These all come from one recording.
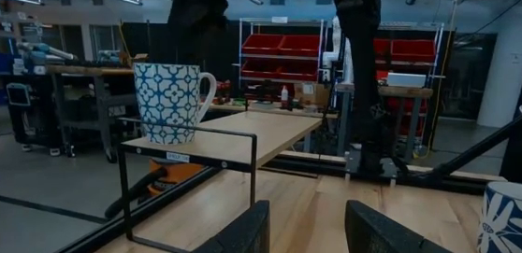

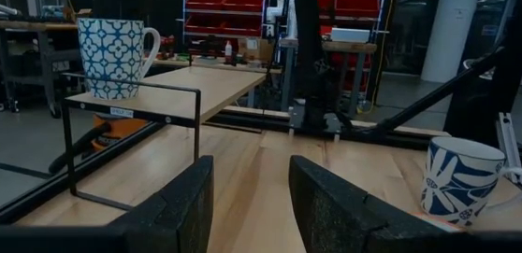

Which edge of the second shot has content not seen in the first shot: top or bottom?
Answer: bottom
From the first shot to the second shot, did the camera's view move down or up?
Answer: down
